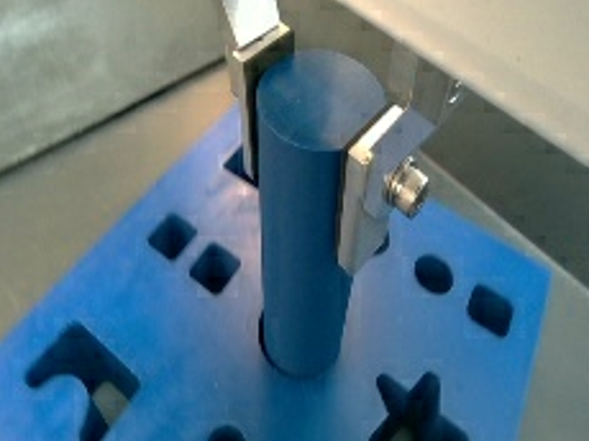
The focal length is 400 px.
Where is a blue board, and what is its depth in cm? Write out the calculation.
Location: (457, 326)
Endpoints: (24, 323), (516, 435)
Apparent size = sqrt((516 - 24)**2 + (435 - 323)**2) = 505 px
Physical size ~ 24.5 cm
Depth = focal length * physical size / apparent size = 400 * 24.5 / 505 = 19.4 cm
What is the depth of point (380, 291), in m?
0.221
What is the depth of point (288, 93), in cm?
11.9
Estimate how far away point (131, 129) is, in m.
0.358
